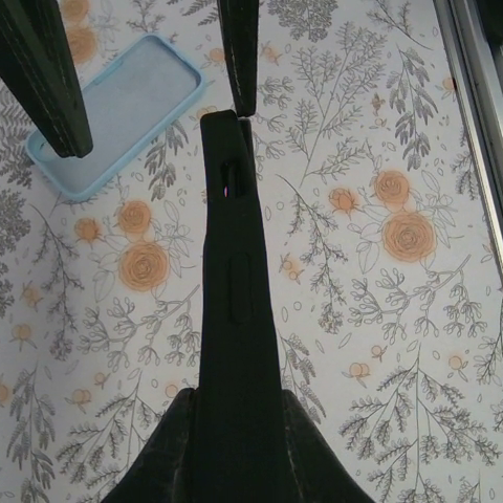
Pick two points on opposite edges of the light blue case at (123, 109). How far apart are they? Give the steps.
True size ~ 15.5 cm
Opposite edges: (48, 176), (183, 56)
Size in pixels = sqrt((183 - 48)**2 + (176 - 56)**2) = 181 px
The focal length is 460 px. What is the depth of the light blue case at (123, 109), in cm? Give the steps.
Depth = focal length * true size / size in pixels = 460 * 15.5 / 181 = 39.4 cm
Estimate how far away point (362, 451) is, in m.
0.312
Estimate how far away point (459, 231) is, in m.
0.342
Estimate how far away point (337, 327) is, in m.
0.332
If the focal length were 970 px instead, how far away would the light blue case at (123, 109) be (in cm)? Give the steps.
Depth = focal length * true size / size in pixels = 970 * 15.5 / 181 = 83.1 cm
